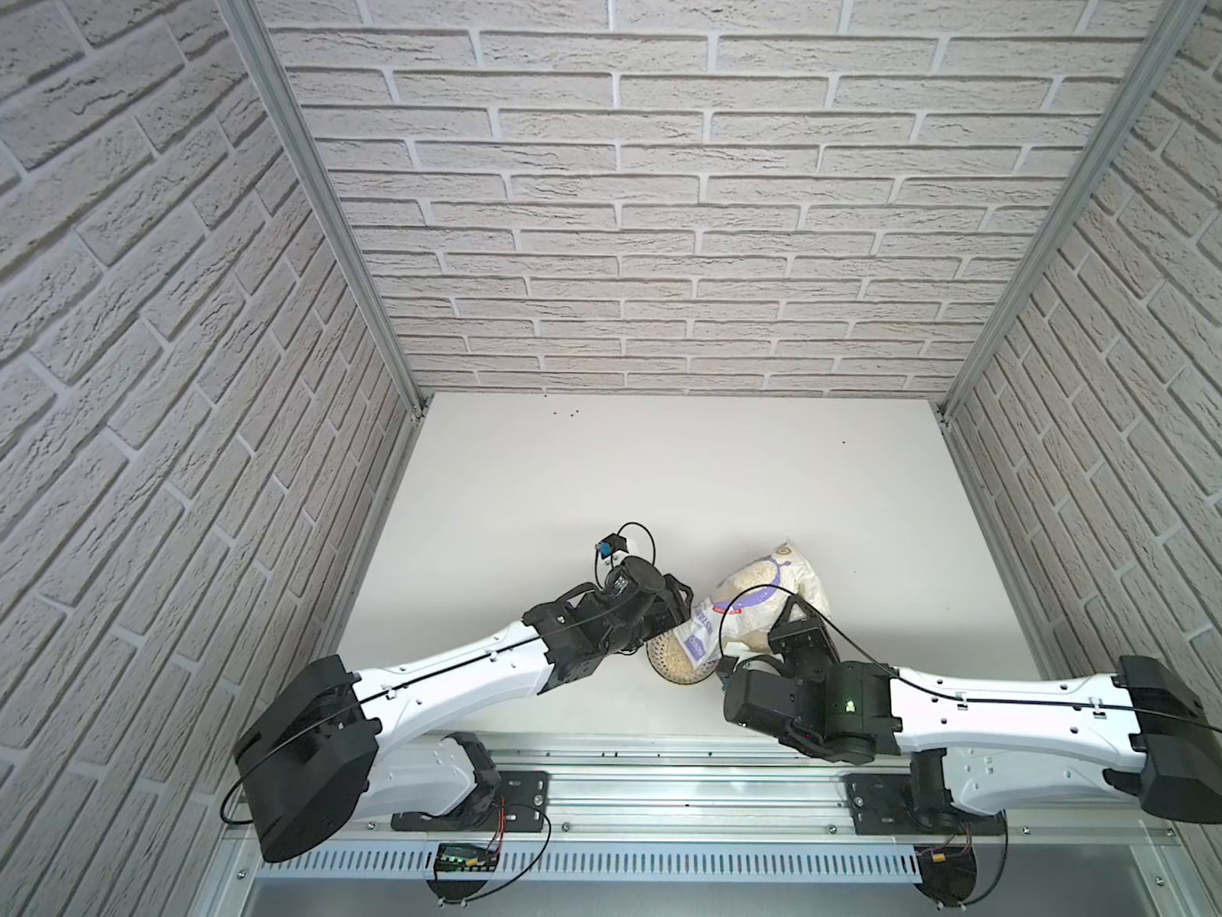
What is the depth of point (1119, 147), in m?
0.820
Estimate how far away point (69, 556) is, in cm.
51.9
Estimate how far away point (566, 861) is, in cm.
71.4
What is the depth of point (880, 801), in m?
0.747
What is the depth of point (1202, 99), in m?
0.697
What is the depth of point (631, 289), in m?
1.042
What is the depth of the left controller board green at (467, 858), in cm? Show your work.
Edges: (435, 858), (499, 858)
Actual size ≈ 8.7 cm
Apparent size = 499 - 435 = 64 px
Focal length ≈ 560 px
Depth = focal length × actual size / apparent size = 560 × 8.7 / 64 = 76.1 cm
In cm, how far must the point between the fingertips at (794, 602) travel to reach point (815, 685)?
18.4
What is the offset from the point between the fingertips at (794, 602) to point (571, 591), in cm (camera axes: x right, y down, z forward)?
-28.6, -4.1, -10.7
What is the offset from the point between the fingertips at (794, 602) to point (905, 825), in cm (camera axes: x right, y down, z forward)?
13.8, 28.3, -2.7
